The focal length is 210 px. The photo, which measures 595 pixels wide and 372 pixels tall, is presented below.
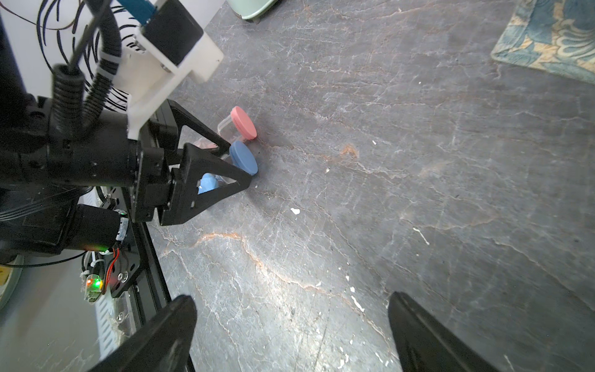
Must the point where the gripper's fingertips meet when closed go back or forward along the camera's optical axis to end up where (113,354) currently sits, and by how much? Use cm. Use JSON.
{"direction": "back", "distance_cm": 3.2}

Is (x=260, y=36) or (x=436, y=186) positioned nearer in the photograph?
(x=436, y=186)

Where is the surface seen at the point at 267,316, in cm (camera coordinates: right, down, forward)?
(-2.4, 12.0, 20.3)

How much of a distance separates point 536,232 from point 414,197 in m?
0.074

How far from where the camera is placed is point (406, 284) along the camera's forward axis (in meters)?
0.162

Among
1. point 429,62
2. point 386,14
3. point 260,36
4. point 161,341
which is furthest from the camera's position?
point 260,36

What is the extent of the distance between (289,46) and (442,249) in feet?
1.038

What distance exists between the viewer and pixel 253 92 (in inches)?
12.74

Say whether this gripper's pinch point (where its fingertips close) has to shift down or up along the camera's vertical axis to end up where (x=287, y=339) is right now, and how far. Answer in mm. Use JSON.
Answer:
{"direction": "down", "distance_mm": 79}

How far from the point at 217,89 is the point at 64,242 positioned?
1.007ft

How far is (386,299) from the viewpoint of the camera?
0.165m

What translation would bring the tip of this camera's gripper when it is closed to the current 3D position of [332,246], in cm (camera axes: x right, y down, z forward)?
(3.8, 0.4, 10.1)

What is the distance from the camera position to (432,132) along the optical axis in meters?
0.189

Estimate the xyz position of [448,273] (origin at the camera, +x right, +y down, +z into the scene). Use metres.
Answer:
(0.116, 0.061, 0.153)

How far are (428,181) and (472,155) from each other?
37 millimetres

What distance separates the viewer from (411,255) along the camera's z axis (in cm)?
16.7

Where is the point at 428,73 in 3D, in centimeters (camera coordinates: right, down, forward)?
(13.7, -10.4, 20.8)

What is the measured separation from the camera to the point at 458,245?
15.5cm

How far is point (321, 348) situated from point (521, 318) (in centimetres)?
13.7

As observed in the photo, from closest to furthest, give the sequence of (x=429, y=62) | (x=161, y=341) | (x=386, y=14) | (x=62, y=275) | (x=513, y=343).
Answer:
(x=161, y=341)
(x=513, y=343)
(x=429, y=62)
(x=386, y=14)
(x=62, y=275)

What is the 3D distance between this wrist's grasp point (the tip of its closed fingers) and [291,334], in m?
0.120

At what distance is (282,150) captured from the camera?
0.261 m

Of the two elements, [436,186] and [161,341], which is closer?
[161,341]

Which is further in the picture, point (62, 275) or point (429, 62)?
point (62, 275)

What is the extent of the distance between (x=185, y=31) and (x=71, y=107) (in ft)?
0.279

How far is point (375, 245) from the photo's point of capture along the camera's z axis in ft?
0.593

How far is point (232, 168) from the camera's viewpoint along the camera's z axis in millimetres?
196
